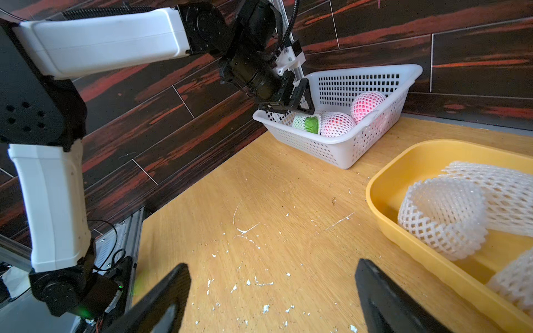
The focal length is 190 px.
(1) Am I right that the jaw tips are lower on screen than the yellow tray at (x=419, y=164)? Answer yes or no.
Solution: Yes
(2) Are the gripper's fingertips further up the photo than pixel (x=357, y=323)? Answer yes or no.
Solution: Yes
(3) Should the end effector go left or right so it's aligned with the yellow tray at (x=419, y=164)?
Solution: Right
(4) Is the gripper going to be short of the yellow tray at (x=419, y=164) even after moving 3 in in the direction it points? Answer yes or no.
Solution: Yes
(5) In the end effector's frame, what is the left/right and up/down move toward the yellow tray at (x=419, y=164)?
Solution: Right by 9.2 in and down by 1.7 in
